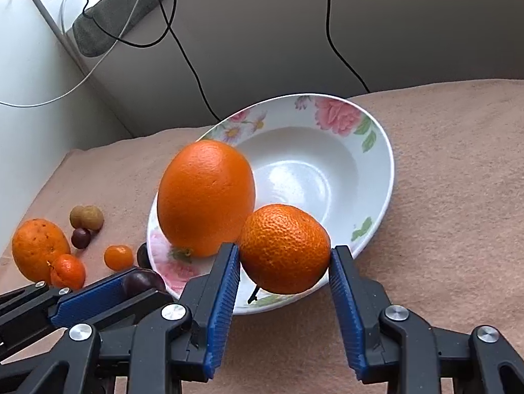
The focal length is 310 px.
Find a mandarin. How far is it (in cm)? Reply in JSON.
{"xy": [285, 248], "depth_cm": 10.9}
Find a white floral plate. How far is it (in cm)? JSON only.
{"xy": [375, 142], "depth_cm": 19.0}
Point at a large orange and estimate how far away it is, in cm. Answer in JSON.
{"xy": [205, 203], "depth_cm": 17.4}
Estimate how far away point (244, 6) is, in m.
0.36
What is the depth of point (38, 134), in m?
0.43
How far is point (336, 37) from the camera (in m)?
0.37
